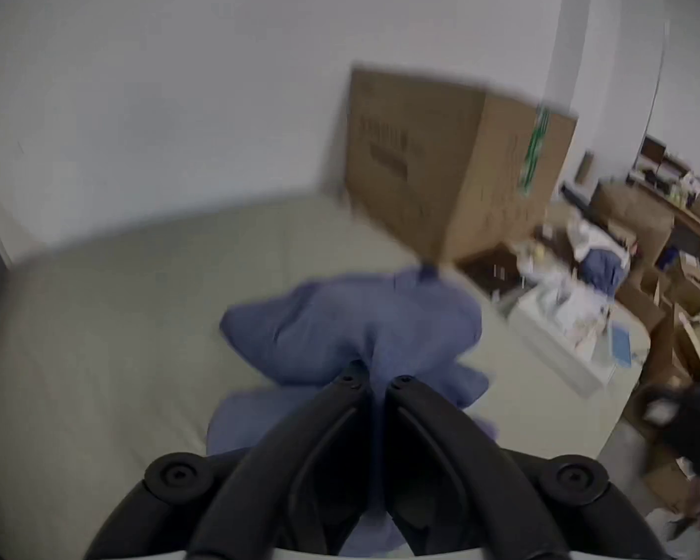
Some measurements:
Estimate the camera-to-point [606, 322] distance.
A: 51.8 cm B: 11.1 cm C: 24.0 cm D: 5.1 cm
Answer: A
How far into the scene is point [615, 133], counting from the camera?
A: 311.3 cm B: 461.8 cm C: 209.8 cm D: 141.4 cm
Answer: D
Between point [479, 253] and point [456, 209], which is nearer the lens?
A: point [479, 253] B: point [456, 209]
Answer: B
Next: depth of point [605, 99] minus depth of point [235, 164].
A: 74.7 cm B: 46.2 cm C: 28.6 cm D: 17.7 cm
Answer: B
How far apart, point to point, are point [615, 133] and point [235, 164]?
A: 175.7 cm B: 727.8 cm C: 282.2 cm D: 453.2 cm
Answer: C
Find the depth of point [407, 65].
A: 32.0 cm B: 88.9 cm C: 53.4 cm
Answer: B
